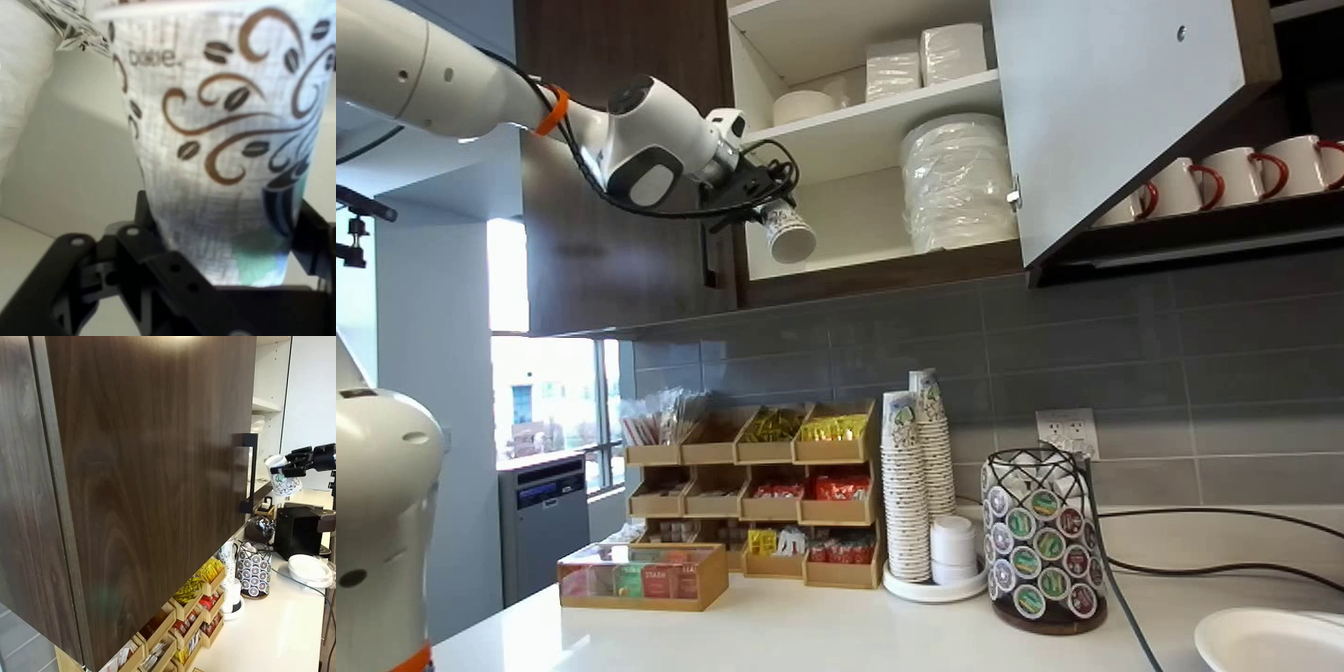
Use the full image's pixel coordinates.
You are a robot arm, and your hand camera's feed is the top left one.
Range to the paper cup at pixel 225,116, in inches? Seen from the camera, the paper cup at pixel 225,116 lies at a depth of 4.0 in.
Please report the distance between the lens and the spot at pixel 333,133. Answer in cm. The spot at pixel 333,133 is at a depth of 49.6 cm.
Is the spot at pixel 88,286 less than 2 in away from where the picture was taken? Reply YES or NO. NO
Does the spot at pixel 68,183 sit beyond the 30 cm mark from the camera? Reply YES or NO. YES
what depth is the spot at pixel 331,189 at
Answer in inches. In this image, the depth of the spot at pixel 331,189 is roughly 20.1 in.
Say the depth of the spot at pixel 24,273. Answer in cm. The z-distance from the camera to the spot at pixel 24,273 is 40.4 cm.
